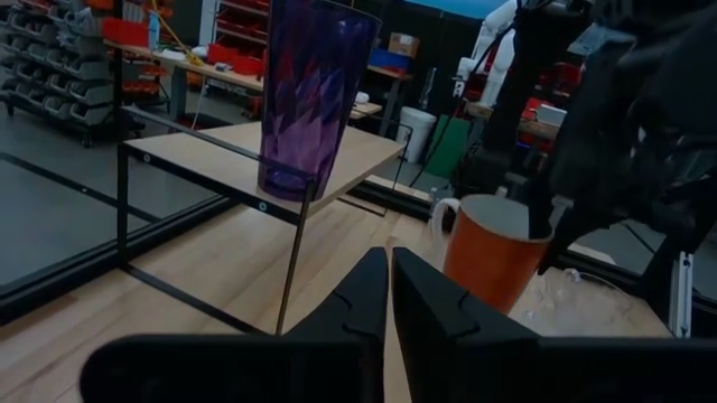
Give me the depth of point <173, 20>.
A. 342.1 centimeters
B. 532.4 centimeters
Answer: A. 342.1 centimeters
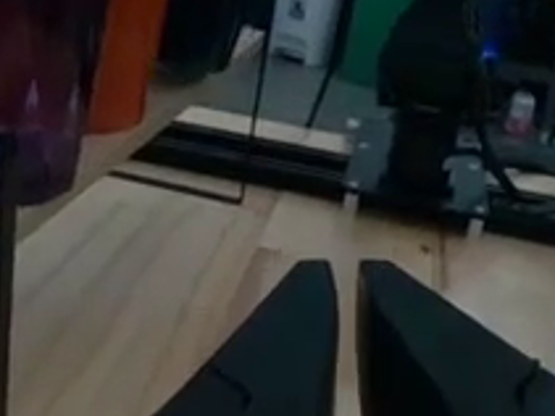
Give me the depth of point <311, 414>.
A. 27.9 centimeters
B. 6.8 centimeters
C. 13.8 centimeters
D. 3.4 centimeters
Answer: B. 6.8 centimeters
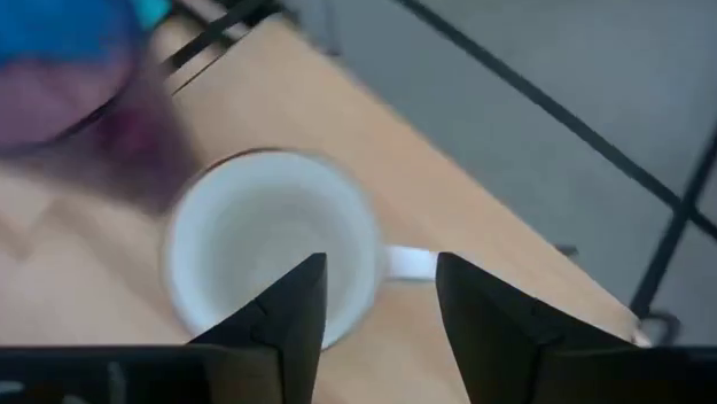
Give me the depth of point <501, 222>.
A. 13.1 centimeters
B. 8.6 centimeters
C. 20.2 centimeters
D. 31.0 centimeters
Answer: D. 31.0 centimeters
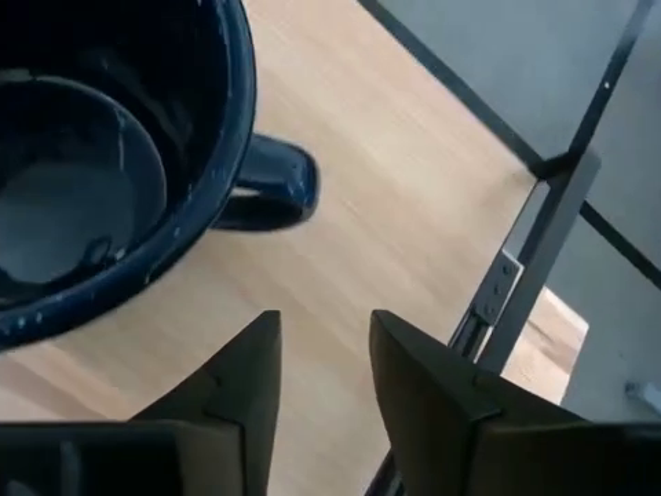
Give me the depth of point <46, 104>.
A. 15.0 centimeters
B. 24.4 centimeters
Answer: A. 15.0 centimeters
